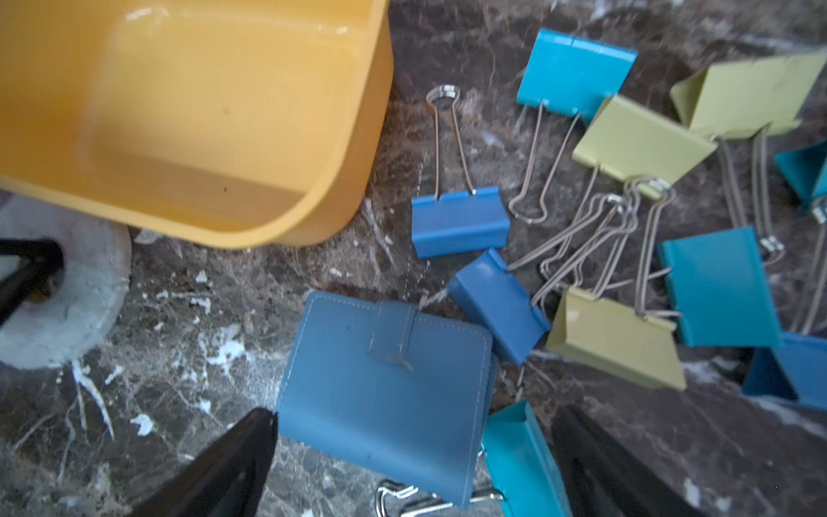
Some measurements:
Working up from the photo's lower edge, would the dark blue clip seen at <458, 222> be met sooner than the teal clip seen at <519, 452>? No.
In pixel coordinates with the origin at the top-left and y increasing downward, which has the larger y value: the teal clip seen at <519, 452> or the binder clips seen at <627, 335>? The teal clip.
In a horizontally mirrored copy of this shot, the binder clips seen at <627, 335> sits on which side of the slate-blue wallet seen at <385, 380>, left or right? Left.
Sweeping the binder clips seen at <627, 335> away from the slate-blue wallet seen at <385, 380> means moving it which way in the image, left or right? Right.
